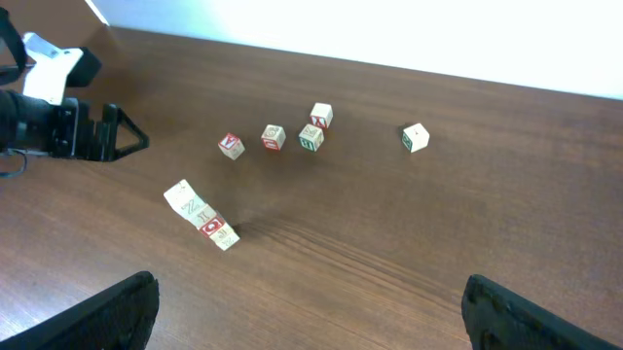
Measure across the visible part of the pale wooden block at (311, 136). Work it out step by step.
Physical size ~ 4.2 cm
Opposite edges: (304, 147), (318, 127)
Size in the image = sqrt((318 - 304)**2 + (147 - 127)**2) = 24 px
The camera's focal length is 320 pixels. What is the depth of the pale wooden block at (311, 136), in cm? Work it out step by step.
Depth = focal length * physical size / size in the image = 320 * 4.2 / 24 = 56.0 cm
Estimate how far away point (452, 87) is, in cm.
59.0
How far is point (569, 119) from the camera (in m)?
0.51
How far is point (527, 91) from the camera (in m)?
0.56
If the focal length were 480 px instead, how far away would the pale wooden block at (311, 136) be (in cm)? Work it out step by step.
Depth = focal length * physical size / size in the image = 480 * 4.2 / 24 = 84.0 cm
